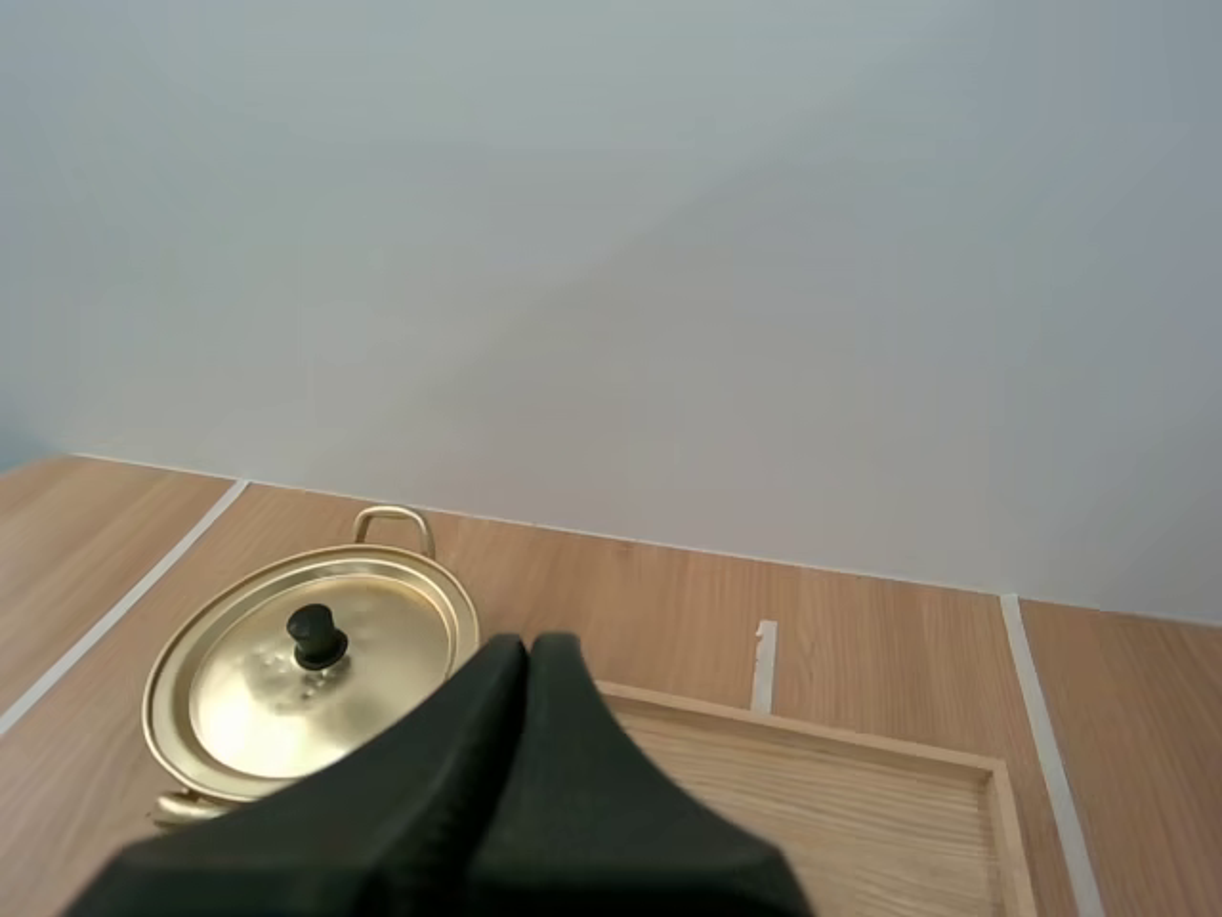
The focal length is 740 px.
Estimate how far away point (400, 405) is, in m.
0.546
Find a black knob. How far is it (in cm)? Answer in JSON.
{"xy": [319, 640], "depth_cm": 37.8}
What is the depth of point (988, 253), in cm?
38.9
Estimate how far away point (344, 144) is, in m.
0.432
